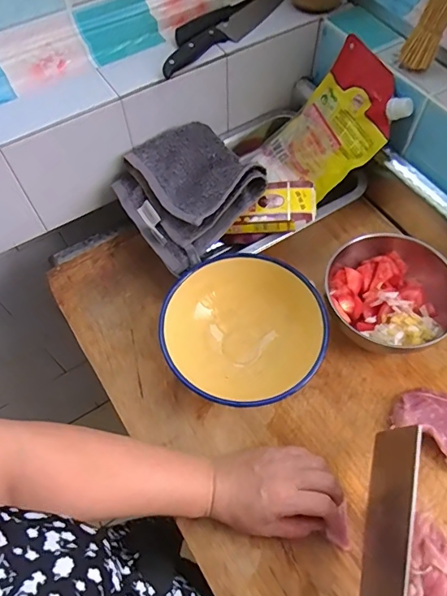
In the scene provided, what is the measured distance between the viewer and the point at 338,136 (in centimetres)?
59.1

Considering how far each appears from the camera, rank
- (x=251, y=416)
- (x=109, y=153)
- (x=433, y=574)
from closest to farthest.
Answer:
(x=433, y=574), (x=251, y=416), (x=109, y=153)

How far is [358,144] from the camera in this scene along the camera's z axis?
0.58m

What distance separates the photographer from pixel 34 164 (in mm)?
538

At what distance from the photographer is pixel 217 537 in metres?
0.45

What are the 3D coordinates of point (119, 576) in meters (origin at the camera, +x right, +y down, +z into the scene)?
(-0.061, 0.162, 0.263)

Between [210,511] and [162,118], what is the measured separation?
464 millimetres

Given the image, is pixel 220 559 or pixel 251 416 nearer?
pixel 220 559

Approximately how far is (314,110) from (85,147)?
12.15 inches

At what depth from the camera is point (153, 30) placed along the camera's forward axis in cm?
57.6

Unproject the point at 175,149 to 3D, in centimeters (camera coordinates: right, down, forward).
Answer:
(-6.2, -19.1, 58.0)

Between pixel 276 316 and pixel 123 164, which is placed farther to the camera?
pixel 123 164

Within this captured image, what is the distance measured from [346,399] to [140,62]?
47.3cm

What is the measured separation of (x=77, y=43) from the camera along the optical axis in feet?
1.80

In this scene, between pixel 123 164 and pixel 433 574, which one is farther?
pixel 123 164

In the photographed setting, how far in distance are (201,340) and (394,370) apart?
0.23m

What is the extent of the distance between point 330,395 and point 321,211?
238 mm

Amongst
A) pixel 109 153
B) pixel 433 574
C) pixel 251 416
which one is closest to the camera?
pixel 433 574

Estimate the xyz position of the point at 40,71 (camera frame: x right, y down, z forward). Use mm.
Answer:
(-218, -270, 538)

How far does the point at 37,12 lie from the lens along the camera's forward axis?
1.694ft

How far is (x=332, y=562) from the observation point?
43.8 centimetres

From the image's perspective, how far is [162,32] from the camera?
57.7 centimetres

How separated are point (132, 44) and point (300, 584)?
2.102 ft
